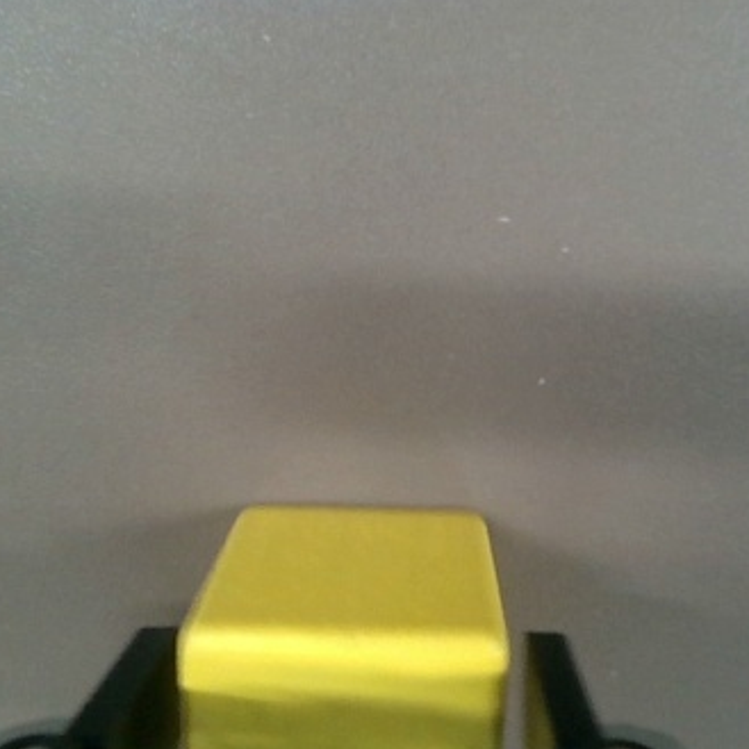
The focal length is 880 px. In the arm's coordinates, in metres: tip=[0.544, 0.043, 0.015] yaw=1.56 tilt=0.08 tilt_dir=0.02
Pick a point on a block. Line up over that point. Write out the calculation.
Block: at (344, 720)
Going straight down, the gripper lands at: (357, 677)
Gap right in the image ≈ 0.000 m
Gap up in the image ≈ 0.011 m, after correcting for the viewing angle (in raw pixels, the point is below the landing spot)
Image right, in the arm's axes = (cos(yaw), sin(yaw)) = (cos(1.56), sin(1.56)) = (0.011, 1.000)
Image up, in the arm's axes = (-sin(yaw), cos(yaw)) = (-1.000, 0.011)
Move = gap right × image right + gap up × image up = 0.000 × (0.011, 1.000) + 0.011 × (-1.000, 0.011) = (-0.011, 0.000) m
Goal = tip + move = (0.544, 0.043) + (-0.011, 0.000) = (0.533, 0.043) m
Length of the move = √((-0.011)² + 0.000²) = 0.011 m
Lined up already (within 0.02 m)? 0.011 < 0.02, so yes
